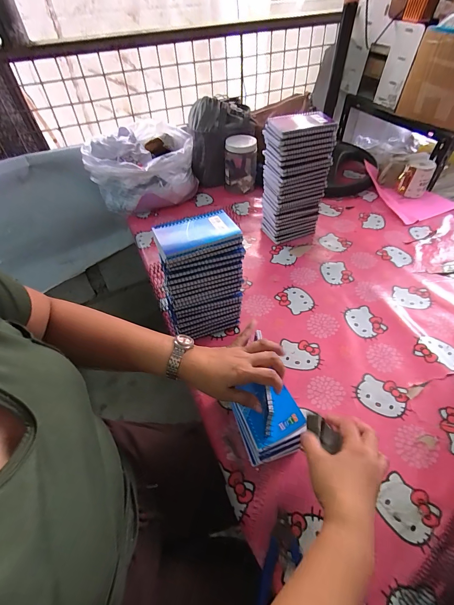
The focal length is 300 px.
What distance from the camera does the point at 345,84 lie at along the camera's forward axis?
1.145 meters

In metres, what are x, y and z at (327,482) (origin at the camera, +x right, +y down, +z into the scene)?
(0.111, 0.200, 0.336)

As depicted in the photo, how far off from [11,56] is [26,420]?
925 millimetres

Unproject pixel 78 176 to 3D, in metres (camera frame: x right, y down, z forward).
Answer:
(-0.465, -0.394, 0.946)

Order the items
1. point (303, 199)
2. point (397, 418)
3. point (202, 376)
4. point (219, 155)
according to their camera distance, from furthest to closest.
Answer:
point (219, 155) > point (303, 199) > point (397, 418) > point (202, 376)

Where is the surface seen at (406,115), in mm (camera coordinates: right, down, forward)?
(576, -601, 967)

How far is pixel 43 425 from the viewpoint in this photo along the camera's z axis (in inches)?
9.56

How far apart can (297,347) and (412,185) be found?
2.372 ft

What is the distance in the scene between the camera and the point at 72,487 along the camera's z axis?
231mm

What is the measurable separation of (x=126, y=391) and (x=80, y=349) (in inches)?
40.95

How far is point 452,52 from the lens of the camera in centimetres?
79.2

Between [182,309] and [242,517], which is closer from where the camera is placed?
[242,517]

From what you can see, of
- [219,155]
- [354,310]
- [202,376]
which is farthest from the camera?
[219,155]

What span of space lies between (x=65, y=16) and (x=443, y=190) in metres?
1.769

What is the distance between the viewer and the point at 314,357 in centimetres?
59.4

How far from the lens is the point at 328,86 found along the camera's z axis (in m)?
1.159

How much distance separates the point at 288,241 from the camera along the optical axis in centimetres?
82.7

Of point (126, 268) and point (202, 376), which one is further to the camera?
point (126, 268)

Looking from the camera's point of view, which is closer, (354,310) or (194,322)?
(194,322)

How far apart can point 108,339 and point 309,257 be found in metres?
0.556

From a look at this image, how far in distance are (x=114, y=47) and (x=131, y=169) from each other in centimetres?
31.2

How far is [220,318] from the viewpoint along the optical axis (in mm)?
611

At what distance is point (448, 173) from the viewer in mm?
1121
